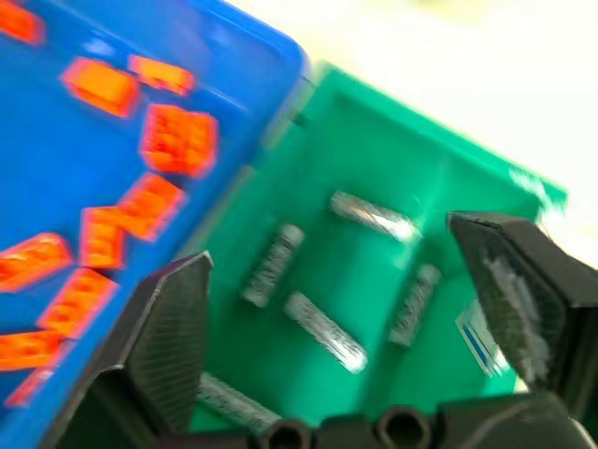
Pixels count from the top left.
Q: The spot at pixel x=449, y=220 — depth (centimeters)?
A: 10.0 centimeters
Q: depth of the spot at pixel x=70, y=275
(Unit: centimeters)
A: 19.2 centimeters
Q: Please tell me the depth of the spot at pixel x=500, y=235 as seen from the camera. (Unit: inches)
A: 3.0 inches
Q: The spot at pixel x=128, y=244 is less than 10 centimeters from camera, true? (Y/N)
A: N
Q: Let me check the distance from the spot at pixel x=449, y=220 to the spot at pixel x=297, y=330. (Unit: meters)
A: 0.128 meters
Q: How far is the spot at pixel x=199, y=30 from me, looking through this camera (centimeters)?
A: 21.4 centimeters
